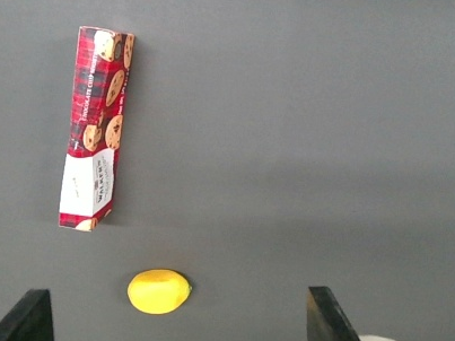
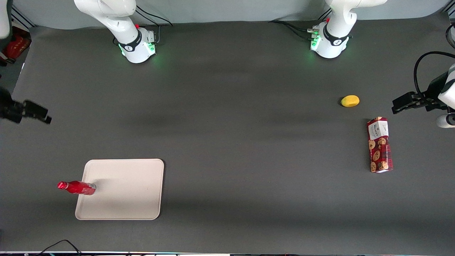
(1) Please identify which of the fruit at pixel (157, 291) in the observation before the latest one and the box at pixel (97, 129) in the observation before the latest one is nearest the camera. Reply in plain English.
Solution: For the fruit at pixel (157, 291) in the observation before the latest one versus the box at pixel (97, 129) in the observation before the latest one, closer to the camera is the box.
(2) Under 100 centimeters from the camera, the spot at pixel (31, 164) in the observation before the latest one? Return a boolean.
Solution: true
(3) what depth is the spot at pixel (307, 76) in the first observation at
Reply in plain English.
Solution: The spot at pixel (307, 76) in the first observation appears at a camera distance of 55.2 centimeters.
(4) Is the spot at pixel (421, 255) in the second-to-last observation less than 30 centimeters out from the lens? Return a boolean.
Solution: false
